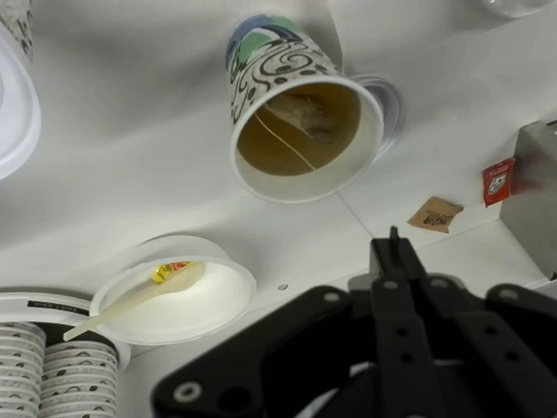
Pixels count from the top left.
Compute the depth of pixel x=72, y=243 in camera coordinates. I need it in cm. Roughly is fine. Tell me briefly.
Looks like 41 cm.
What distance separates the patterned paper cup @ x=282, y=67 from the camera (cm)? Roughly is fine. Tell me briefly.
About 22 cm from the camera.
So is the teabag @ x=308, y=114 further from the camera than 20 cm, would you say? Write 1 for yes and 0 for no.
1
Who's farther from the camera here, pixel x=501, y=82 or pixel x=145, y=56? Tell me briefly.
That would be pixel x=501, y=82.
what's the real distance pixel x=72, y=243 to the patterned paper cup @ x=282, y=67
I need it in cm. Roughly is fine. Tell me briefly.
Roughly 29 cm in a straight line.
